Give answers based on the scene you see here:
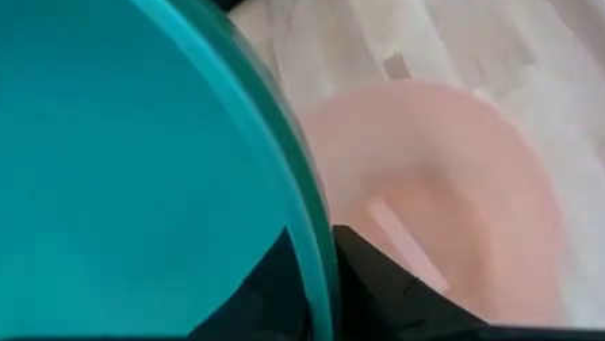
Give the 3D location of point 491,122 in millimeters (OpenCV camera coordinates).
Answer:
(118, -30, 282)

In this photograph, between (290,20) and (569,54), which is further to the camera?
(290,20)

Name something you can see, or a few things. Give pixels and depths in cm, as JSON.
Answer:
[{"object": "teal bowl", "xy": [43, 133], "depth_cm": 10.9}]

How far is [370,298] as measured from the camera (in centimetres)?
6.9

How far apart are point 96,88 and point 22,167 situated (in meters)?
0.036

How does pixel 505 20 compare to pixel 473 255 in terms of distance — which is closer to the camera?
pixel 473 255

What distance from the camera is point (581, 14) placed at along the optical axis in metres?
0.275

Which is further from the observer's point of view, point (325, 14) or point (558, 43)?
point (325, 14)

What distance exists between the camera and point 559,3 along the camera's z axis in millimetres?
285

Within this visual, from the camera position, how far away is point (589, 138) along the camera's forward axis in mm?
250

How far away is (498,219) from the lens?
0.260 metres

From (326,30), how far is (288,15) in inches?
2.09

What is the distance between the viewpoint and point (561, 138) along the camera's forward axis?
0.257 meters

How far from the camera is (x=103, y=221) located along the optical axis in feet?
0.391

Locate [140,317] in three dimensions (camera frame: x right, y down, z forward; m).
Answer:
(-0.049, 0.044, 0.128)

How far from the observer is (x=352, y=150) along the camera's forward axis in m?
0.328

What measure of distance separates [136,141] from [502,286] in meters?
0.218

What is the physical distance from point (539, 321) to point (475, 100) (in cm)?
13.7
